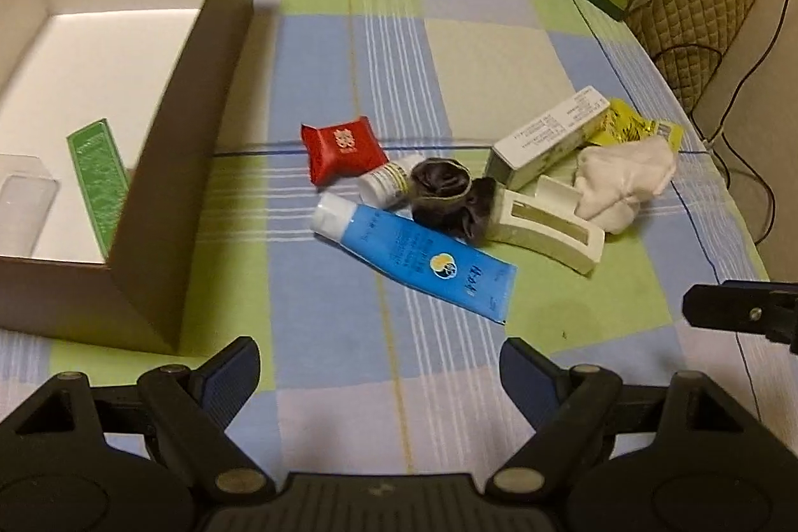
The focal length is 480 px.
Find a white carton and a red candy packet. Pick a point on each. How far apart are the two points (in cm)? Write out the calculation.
White carton: at (528, 151), depth: about 32.9 cm
Red candy packet: at (348, 148), depth: about 33.0 cm
Difference in the image plane: about 13.0 cm
Depth difference = 33.0 - 32.9 = 0.1 cm
Distance = sqrt(difference in the image plane^2 + depth difference^2) = sqrt(13.0^2 + 0.1^2) = 13.0 cm
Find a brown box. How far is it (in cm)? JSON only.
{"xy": [114, 16], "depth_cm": 39.4}
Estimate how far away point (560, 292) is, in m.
0.316
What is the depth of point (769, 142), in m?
0.704
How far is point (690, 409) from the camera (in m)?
0.073
